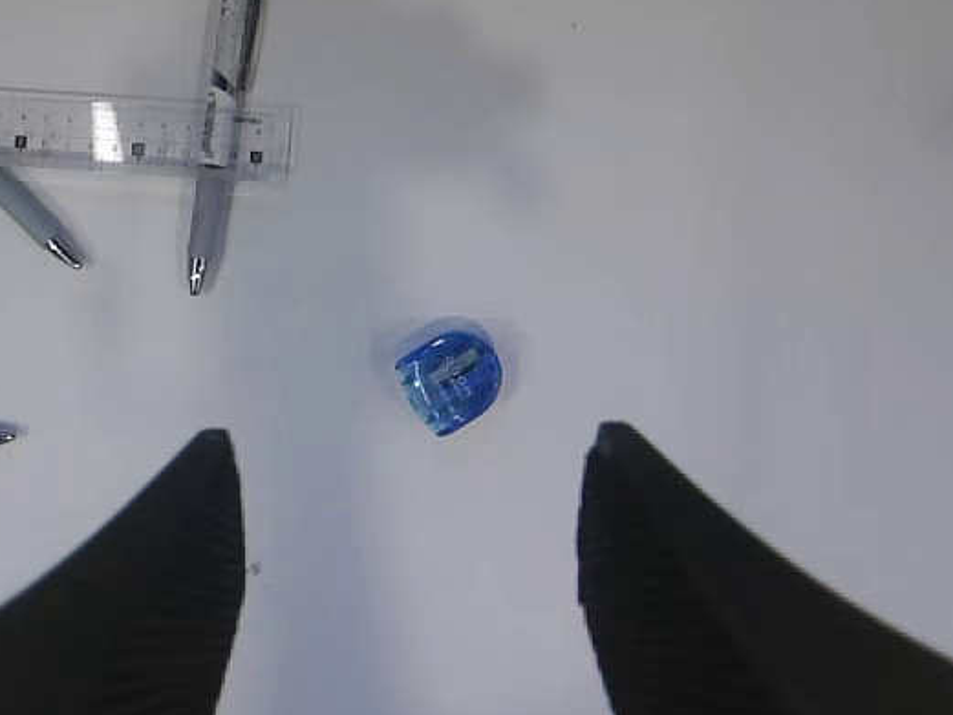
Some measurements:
The camera is separated from the blue pencil sharpener by 0.363 meters.
The width across the blue pencil sharpener works out to 0.040 meters.
